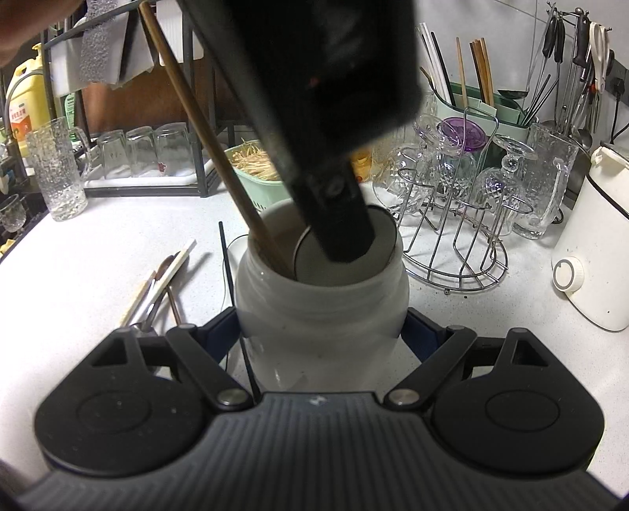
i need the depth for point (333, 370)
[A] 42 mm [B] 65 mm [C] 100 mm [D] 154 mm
[C] 100 mm
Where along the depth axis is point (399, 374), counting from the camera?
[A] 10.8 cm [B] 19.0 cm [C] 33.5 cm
[B] 19.0 cm
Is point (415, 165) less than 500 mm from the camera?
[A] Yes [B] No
[A] Yes
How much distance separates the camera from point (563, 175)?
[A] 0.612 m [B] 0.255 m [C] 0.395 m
[B] 0.255 m
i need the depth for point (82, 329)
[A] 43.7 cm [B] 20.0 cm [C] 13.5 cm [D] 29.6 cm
[B] 20.0 cm
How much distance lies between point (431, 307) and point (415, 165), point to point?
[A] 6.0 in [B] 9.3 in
[A] 6.0 in
